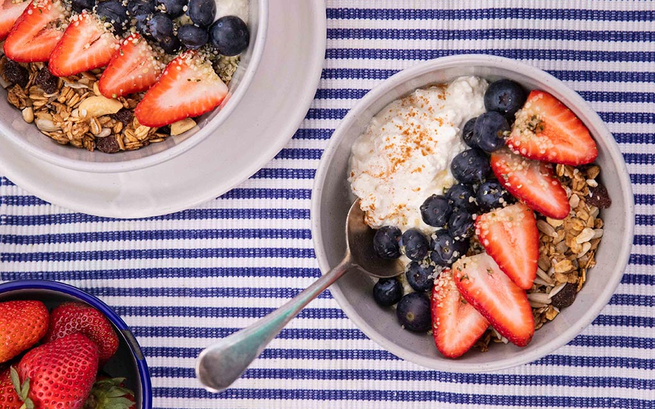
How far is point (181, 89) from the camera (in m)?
0.79
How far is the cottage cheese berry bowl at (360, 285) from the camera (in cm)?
77.4
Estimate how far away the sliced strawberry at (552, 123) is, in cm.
76.4
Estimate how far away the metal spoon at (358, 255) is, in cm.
75.8
